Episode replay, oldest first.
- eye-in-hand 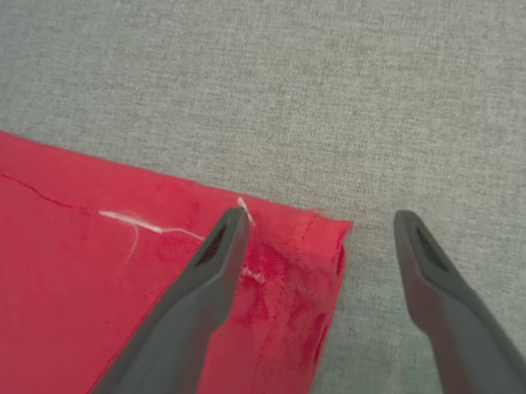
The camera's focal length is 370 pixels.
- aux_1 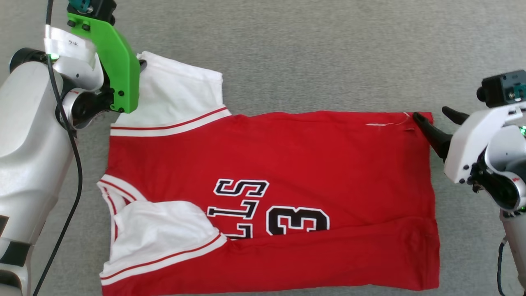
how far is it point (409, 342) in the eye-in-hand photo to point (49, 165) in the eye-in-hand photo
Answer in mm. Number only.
148

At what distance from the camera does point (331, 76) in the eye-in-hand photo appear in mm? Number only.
136

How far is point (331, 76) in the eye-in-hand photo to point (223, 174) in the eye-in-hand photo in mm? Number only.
55

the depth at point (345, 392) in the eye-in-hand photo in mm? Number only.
117

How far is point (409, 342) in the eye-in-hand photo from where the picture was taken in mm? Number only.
114

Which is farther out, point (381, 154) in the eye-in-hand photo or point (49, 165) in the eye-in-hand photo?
point (49, 165) in the eye-in-hand photo

